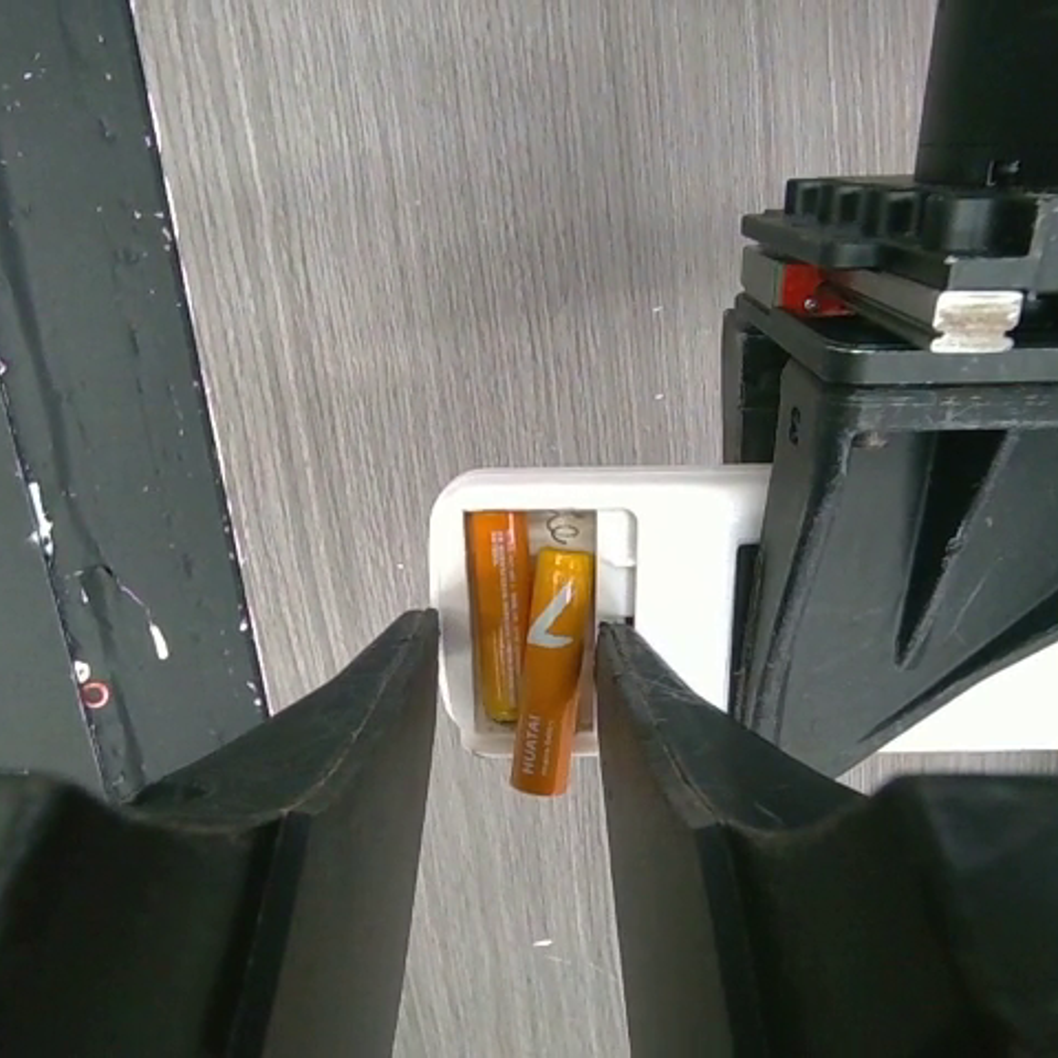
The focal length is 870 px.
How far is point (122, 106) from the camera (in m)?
0.268
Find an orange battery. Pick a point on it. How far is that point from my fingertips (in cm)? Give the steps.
Where the fingertips would meet: pixel (514, 632), depth ≈ 14.9 cm
Orange battery: pixel (563, 585), depth ≈ 14.2 cm
Ahead = object depth - fingertip depth = 14.2 - 14.9 = -0.7 cm
Right of the fingertips ≈ 0.8 cm
Down from the fingertips ≈ -0.9 cm
Straight-line distance = √(ahead² + right² + down²) = √((-0.7)² + 0.8² + (-0.9)²) = 1.4 cm
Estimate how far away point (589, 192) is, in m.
0.323
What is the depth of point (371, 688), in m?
0.105
